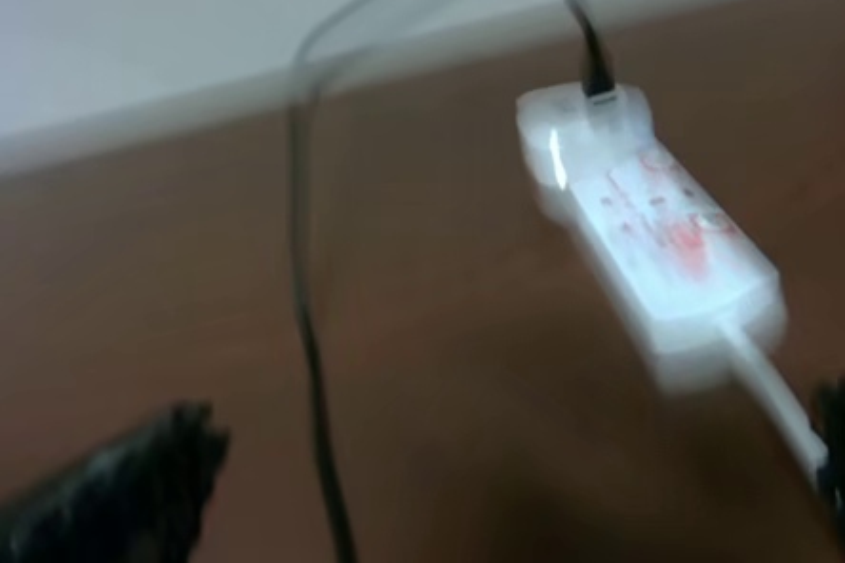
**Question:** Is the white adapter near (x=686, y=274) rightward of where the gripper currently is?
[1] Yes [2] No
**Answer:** 1

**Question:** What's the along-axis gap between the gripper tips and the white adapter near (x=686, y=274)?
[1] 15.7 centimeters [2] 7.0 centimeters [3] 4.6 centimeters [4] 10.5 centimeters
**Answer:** 1

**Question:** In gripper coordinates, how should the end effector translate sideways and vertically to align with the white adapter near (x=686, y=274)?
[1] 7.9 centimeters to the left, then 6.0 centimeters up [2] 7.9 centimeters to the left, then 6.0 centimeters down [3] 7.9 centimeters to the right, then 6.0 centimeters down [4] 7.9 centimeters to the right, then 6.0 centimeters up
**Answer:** 3

